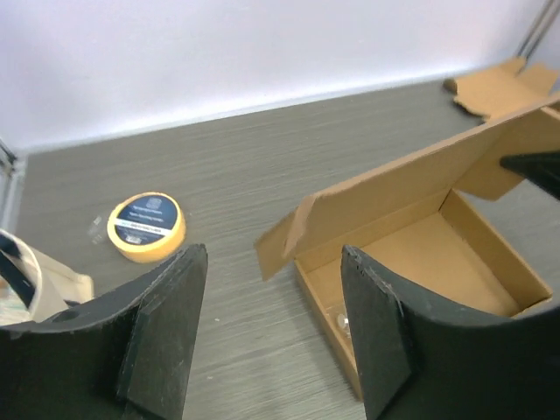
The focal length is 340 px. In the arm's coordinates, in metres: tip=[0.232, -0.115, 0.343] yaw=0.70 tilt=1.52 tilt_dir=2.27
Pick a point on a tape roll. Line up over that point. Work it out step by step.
Tape roll: pixel (146, 225)
Where the gripper would land: (278, 389)
Error right in the image ≈ -0.191 m
Error up in the image ≈ 0.212 m
Image right, in the arm's axes = (cos(yaw), sin(yaw)) = (cos(0.70), sin(0.70)) = (0.765, 0.644)
Image up, in the arm's axes = (-sin(yaw), cos(yaw)) = (-0.644, 0.765)
Move = error right × image right + error up × image up = -0.191 × (0.765, 0.644) + 0.212 × (-0.644, 0.765) = (-0.283, 0.039) m
Goal = tip + move = (0.232, -0.115) + (-0.283, 0.039) = (-0.051, -0.076) m
Length of the move = √((-0.283)² + 0.039²) = 0.286 m
Lined up before the move (within 0.02 m)? 0.286 ≥ 0.02, so no
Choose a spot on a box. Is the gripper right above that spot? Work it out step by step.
Box: pixel (405, 212)
Where the gripper would land: (278, 389)
Error right in the image ≈ 0.185 m
Error up in the image ≈ 0.218 m
Image right, in the arm's axes = (cos(yaw), sin(yaw)) = (cos(0.70), sin(0.70)) = (0.765, 0.644)
Image up, in the arm's axes = (-sin(yaw), cos(yaw)) = (-0.644, 0.765)
Move = error right × image right + error up × image up = 0.185 × (0.765, 0.644) + 0.218 × (-0.644, 0.765) = (0.001, 0.286) m
Goal = tip + move = (0.232, -0.115) + (0.001, 0.286) = (0.233, 0.171) m
Length of the move = √(0.001² + 0.286²) = 0.286 m
Lined up (within 0.02 m)? 0.286 ≥ 0.02, so no
